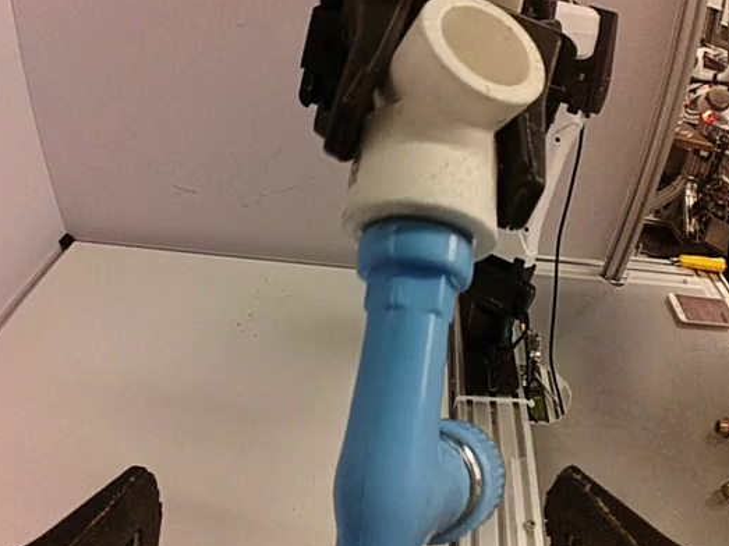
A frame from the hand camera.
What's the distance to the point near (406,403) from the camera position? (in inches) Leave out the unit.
3.4
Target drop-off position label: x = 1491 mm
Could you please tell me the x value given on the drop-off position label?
The label gives an x value of 1491 mm.
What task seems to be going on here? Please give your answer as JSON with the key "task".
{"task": "handling or joining a white elbow fitting and a blue pipe-like part with a robot gripper"}
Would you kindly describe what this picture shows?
A robot arm with a black gripper holds a pipe-like assembly above a pale work surface, with a cluttered area in the background at the right.
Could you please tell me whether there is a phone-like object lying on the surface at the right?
Yes, a flat phone-like object is lying on the surface at the right.
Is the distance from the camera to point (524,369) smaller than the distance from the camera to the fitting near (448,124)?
No.
